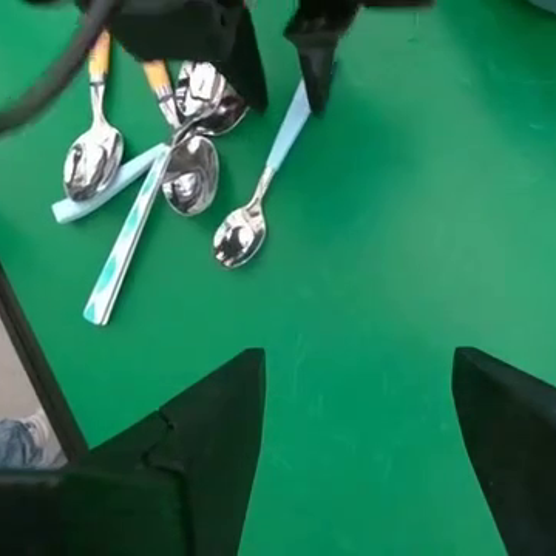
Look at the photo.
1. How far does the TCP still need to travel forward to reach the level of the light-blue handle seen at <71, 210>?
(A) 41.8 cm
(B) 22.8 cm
(B) 22.8 cm
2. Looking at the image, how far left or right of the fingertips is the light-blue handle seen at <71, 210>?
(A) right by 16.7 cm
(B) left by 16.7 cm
(B) left by 16.7 cm
